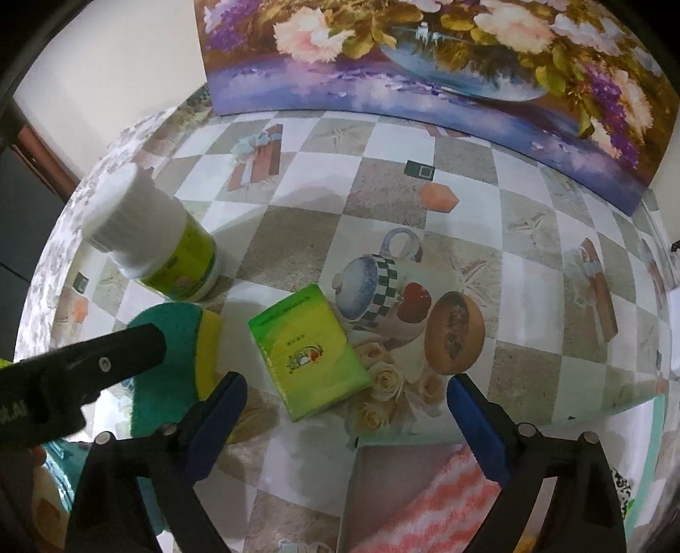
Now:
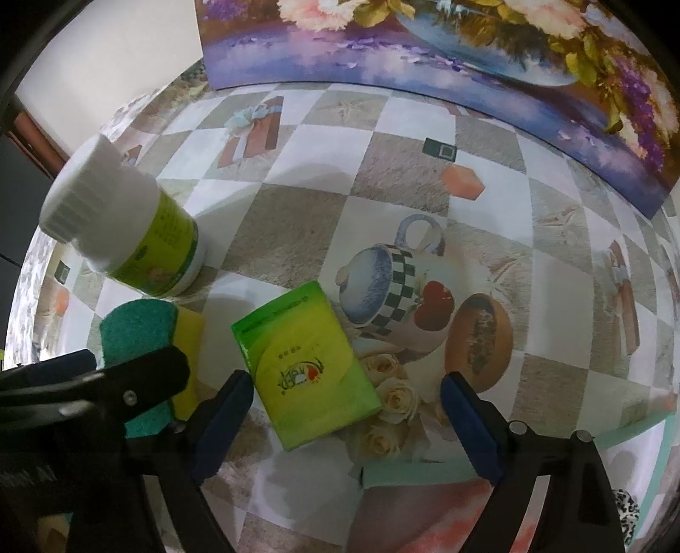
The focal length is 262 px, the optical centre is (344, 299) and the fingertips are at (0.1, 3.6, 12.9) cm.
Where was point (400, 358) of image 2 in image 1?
[387, 345]
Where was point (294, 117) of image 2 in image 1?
[293, 144]
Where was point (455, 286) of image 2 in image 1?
[431, 286]
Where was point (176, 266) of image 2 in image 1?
[199, 275]
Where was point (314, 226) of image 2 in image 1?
[314, 241]
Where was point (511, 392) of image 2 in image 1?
[486, 373]
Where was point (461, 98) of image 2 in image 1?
[441, 119]
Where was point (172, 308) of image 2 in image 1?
[198, 309]
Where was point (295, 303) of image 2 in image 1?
[300, 302]
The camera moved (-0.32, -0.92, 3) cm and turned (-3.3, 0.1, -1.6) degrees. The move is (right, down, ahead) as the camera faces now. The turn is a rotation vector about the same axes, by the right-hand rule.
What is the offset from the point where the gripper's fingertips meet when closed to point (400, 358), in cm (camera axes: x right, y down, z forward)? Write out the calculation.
Match in image 1: (387, 345)
Lens distortion: small
With the camera's turn undone = (387, 345) rotated by (3.3, -0.1, 1.6) degrees = (385, 331)
Disparity in y = 331 − 358 = -27 px
Pixels from centre = 331 − 299 = 32 px
Depth = (focal length × move down − pixels from centre × move ahead) ÷ disparity = (262 × (-0.92) − 32 × 3) ÷ (-27) = (-241.04 − 96) ÷ (-27) = -337.04 ÷ (-27) = 12.5 cm
Right of the camera ≈ 2.8 cm
Down from the camera ≈ 2.9 cm
From the fingertips = (right, down, depth) − fingertips = (2.8, 2.9, 12.5) − (0.1, 3.6, 12.9) = (2.7, -0.7, -0.4) cm
Would the fingertips close on that exact spot? maybe
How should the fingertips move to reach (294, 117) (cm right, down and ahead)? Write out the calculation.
Match in image 1: (293, 144)
Lens distortion: too large to triangulate
Estimated depth ≈ 17.9 cm
Right of the camera ≈ -4.2 cm
Down from the camera ≈ -15.4 cm
From the fingertips = (right, down, depth) − fingertips = (-4.2, -15.4, 17.9) − (0.1, 3.6, 12.9) = (-4.3, -19.0, 5.0) cm
Would the fingertips close on that exact spot? no
